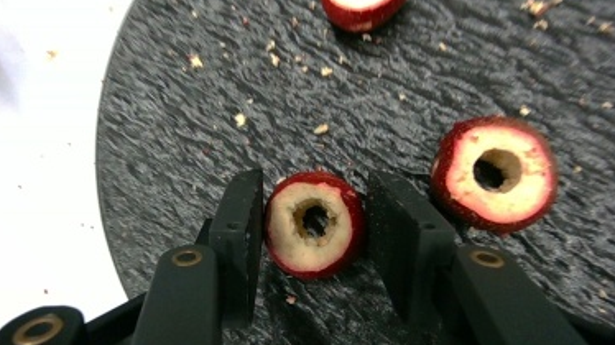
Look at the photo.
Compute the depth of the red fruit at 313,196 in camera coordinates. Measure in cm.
8.7
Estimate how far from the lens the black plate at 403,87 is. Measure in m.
0.117
